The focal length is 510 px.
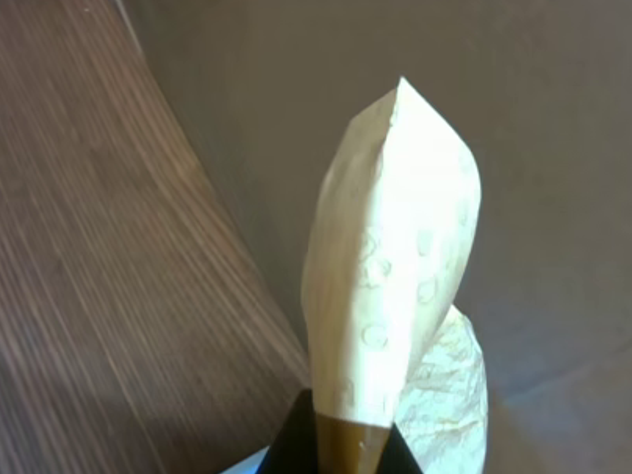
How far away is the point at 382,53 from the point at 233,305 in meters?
0.183

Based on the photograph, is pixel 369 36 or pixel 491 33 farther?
pixel 369 36

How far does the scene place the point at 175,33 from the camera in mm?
424

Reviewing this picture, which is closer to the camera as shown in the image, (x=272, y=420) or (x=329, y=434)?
(x=329, y=434)

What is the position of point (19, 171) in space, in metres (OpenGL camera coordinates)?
(-0.171, 0.038, -0.305)

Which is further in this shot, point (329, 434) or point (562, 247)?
point (562, 247)

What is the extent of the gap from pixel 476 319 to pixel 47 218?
247mm

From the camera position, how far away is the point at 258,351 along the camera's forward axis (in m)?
0.329

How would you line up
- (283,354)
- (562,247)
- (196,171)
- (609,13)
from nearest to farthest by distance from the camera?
(609,13)
(562,247)
(283,354)
(196,171)

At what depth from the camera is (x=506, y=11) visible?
0.781ft

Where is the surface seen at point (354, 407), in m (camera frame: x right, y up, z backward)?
(0.005, -0.024, -0.071)

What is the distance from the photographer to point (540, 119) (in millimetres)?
234

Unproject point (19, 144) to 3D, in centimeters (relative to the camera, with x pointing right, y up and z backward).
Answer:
(-17.6, 5.5, -31.4)

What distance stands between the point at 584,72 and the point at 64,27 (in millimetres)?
363

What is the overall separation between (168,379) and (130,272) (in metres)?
0.068

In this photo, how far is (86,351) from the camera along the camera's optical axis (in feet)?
0.887

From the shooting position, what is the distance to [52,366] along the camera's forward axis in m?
0.257

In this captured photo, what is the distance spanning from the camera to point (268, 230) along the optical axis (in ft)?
1.221

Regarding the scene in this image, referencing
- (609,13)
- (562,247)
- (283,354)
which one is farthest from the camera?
(283,354)

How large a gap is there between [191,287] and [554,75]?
0.785 ft

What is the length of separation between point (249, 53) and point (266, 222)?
0.122 metres

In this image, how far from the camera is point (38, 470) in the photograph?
230mm

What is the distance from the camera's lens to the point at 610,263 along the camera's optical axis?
221mm
